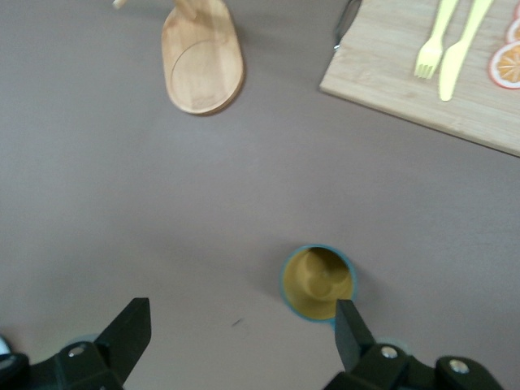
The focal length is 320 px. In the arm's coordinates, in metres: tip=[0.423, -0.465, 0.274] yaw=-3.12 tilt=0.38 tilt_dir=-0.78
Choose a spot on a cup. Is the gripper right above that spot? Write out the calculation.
Cup: pixel (318, 276)
Going straight down, the gripper lands at: (310, 278)
Error right in the picture ≈ 0.011 m
Error up in the picture ≈ 0.002 m
Picture right, in the arm's axes = (cos(yaw), sin(yaw)) = (cos(-3.12), sin(-3.12)) = (-1.000, -0.022)
Picture up, in the arm's axes = (-sin(yaw), cos(yaw)) = (0.022, -1.000)
Move = error right · picture right + error up · picture up = 0.011 · (-1.000, -0.022) + 0.002 · (0.022, -1.000) = (-0.011, -0.002) m
New position = tip + move = (0.423, -0.465) + (-0.011, -0.002) = (0.412, -0.467) m
Length of the move = √((-0.011)² + (-0.002)²) = 0.011 m
Lined up (within 0.02 m)? 0.011 < 0.02, so yes
